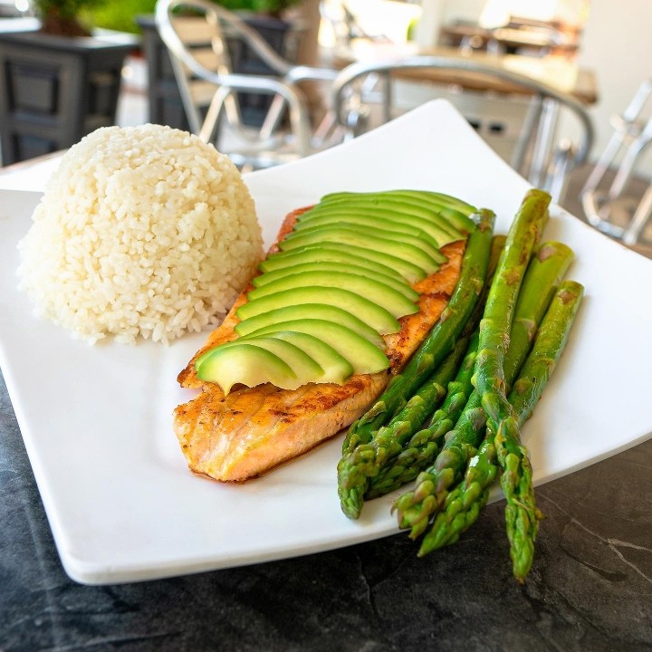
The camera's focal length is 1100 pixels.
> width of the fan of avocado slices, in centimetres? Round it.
7 cm
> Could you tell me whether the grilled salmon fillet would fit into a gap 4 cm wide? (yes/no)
no
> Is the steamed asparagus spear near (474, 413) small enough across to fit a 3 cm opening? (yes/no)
yes
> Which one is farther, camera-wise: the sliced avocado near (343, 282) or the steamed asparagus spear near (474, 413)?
the sliced avocado
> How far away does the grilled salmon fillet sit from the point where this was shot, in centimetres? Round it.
42 cm
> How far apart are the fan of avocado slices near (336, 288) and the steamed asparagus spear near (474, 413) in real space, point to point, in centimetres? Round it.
9 cm
